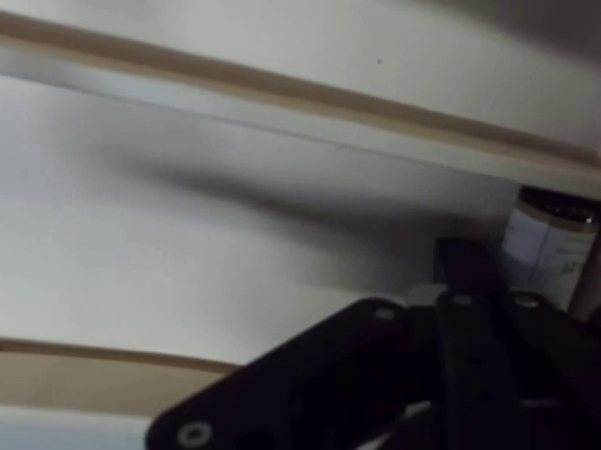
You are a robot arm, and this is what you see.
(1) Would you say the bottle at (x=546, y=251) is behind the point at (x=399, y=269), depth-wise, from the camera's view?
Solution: No.
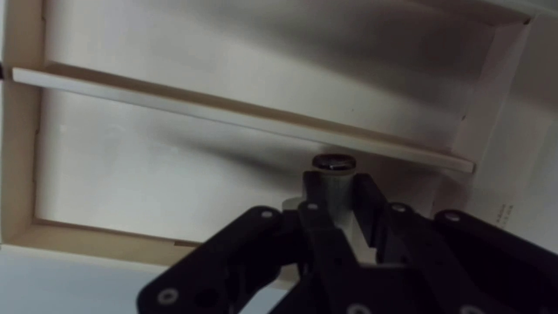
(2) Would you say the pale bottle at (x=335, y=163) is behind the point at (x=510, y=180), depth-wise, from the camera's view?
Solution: No.
